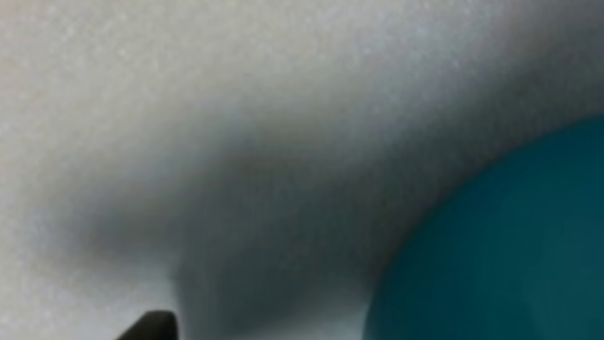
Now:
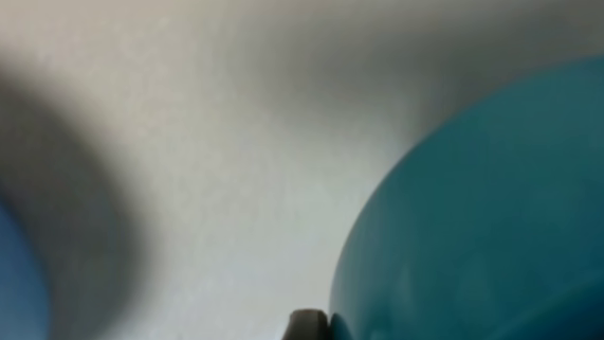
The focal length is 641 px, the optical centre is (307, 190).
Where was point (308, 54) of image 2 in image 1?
out of view
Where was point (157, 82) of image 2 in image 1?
out of view
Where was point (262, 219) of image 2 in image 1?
out of view
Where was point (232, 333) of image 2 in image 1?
out of view
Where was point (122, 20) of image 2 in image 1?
out of view
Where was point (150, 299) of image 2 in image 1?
out of view
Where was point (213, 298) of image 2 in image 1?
out of view
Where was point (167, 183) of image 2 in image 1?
out of view
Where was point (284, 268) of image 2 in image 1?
out of view
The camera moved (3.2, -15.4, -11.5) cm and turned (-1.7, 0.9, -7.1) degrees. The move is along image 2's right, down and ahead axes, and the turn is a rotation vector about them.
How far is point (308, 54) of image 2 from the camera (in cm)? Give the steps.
Match in image 1: out of view, so can't triangulate
Depth ≈ 15.7 cm
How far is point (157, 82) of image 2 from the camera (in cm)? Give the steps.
Match in image 1: out of view, so can't triangulate
Depth ≈ 16.2 cm
